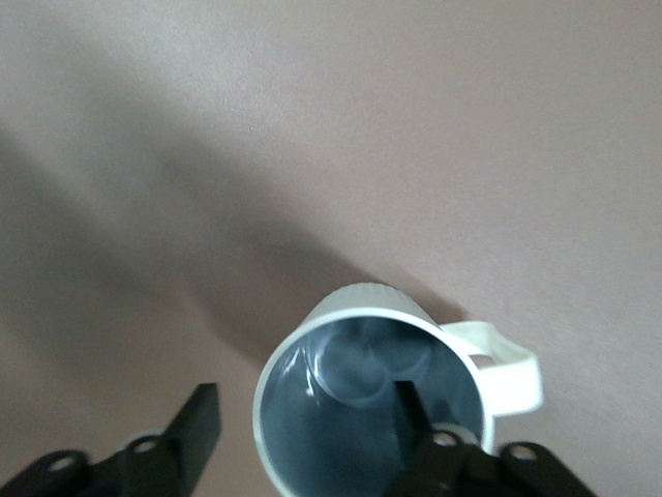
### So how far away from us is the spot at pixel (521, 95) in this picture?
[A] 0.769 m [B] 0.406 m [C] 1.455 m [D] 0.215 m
[D] 0.215 m

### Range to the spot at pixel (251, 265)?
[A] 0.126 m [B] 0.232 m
[B] 0.232 m

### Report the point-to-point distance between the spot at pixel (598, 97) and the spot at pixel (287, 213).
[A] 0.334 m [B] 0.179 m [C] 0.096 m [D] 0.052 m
[B] 0.179 m

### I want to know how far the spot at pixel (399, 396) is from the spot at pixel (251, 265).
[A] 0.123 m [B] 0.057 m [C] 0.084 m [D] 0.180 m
[A] 0.123 m

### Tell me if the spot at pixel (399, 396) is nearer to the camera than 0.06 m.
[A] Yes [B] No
[B] No

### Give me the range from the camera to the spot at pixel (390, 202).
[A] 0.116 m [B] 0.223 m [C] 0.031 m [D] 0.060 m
[B] 0.223 m

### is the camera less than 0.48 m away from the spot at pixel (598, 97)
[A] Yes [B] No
[A] Yes

